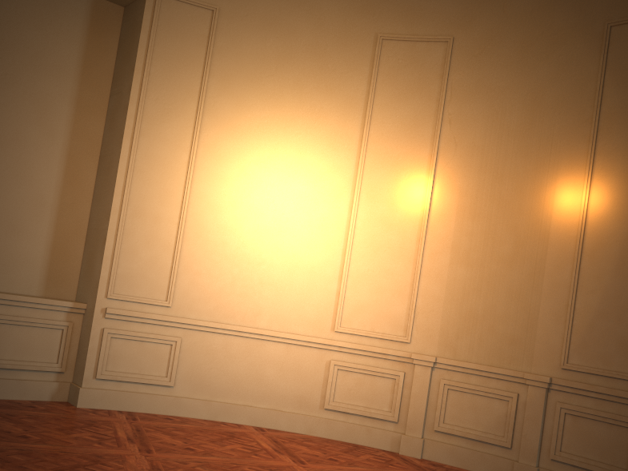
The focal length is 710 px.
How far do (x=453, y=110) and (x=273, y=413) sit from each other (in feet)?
10.5

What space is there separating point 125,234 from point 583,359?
399cm

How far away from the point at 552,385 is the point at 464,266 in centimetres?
125

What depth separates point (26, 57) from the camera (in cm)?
638

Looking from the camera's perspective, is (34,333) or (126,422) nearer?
(126,422)

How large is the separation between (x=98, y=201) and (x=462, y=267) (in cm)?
337

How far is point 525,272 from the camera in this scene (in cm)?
588

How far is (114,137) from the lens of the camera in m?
6.53

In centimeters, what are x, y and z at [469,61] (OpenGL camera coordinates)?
(140, 157, -647)

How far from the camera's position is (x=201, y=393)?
21.1 feet

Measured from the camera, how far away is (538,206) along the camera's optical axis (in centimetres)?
591

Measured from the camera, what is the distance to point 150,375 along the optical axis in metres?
6.35

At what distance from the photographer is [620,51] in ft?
18.6

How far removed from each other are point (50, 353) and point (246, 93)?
295 cm

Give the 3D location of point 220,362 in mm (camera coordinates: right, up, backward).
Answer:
(-861, -1171, -6487)

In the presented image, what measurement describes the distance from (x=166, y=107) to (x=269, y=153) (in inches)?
39.9

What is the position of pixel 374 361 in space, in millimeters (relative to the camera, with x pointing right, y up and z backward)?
(543, -1137, -6368)

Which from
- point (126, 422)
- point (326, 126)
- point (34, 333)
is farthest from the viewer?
point (326, 126)

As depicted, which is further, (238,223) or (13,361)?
(238,223)

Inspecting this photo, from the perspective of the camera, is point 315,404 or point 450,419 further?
point 315,404

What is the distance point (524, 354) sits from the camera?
227 inches

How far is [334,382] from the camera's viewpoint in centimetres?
641

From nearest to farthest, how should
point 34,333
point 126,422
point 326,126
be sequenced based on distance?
point 126,422 < point 34,333 < point 326,126
